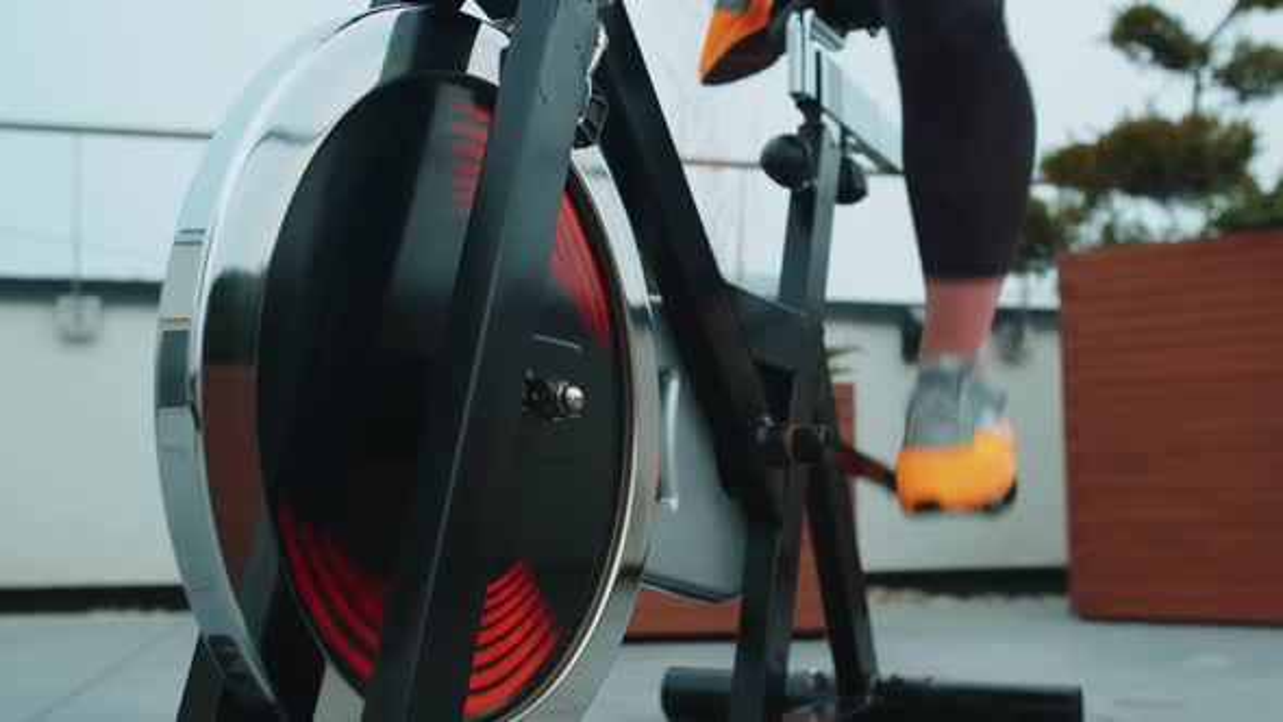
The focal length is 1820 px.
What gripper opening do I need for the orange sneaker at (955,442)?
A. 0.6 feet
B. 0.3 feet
B
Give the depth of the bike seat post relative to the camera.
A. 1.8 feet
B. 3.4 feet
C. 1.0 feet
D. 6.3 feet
D
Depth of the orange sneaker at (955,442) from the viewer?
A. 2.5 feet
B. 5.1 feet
B
